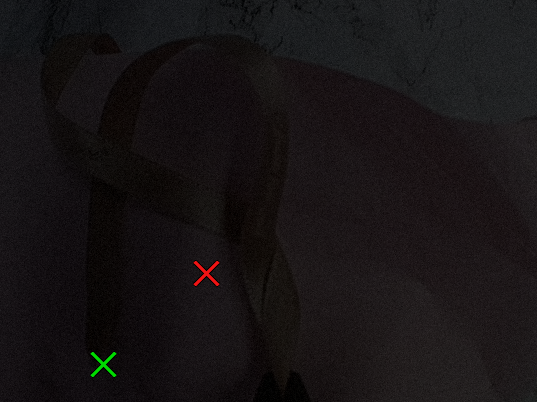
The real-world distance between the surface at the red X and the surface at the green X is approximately 0.05 metres.
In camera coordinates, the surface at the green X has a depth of 0.10 metres.
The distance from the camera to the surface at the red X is 0.09 metres.
